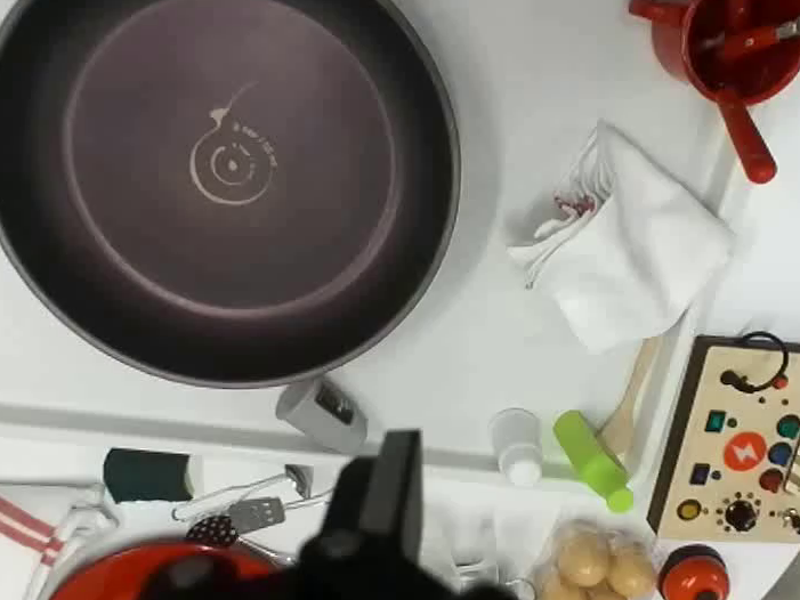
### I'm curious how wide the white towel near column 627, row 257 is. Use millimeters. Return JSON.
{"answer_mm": 134}

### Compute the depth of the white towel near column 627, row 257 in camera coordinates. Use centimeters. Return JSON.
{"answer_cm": 62.6}

